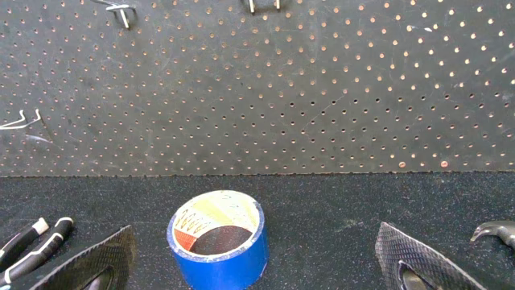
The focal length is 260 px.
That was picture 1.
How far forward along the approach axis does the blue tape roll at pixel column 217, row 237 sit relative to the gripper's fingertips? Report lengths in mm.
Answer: Roughly 135 mm ahead of the tips.
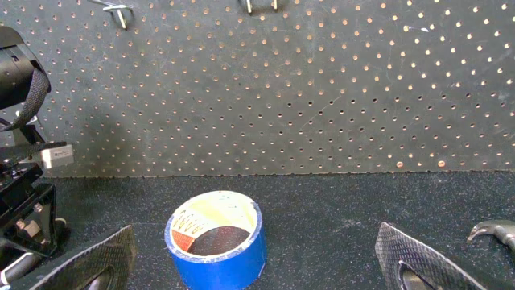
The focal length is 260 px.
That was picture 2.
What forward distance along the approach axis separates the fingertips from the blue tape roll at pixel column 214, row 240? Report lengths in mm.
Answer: Approx. 132 mm.
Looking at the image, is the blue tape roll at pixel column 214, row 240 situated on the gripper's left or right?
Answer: Easy: left.
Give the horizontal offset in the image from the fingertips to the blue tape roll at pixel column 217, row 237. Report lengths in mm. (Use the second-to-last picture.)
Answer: About 45 mm left, I think.
